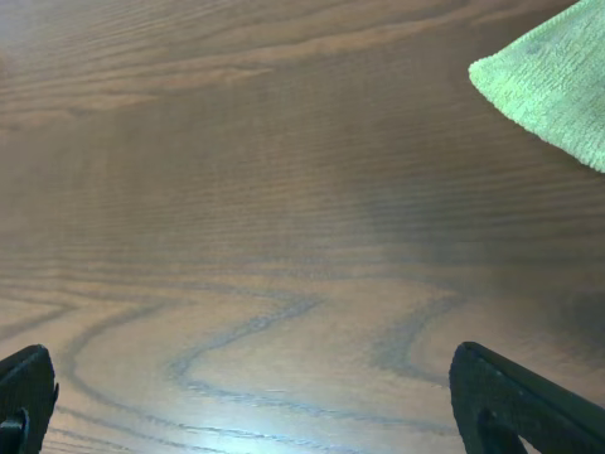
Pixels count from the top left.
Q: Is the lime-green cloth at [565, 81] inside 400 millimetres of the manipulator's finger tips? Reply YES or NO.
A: YES
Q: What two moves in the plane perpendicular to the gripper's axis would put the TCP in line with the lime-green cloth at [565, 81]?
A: right 173 millimetres; up 51 millimetres
